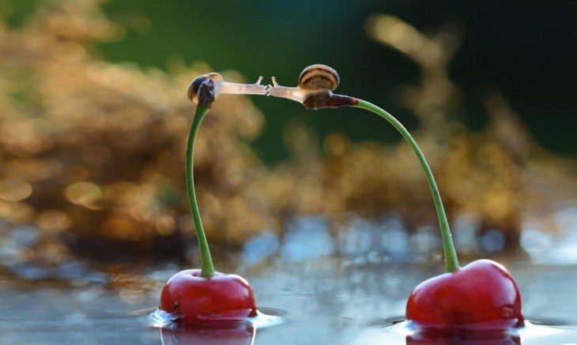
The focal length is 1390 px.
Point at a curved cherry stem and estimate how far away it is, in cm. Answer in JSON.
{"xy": [431, 179], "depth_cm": 29.0}
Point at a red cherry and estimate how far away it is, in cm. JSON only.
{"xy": [467, 300], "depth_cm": 27.8}
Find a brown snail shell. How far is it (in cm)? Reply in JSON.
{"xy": [318, 77], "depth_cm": 26.6}
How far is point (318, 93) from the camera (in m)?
0.267
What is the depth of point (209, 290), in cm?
28.9
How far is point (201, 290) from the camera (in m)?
0.290
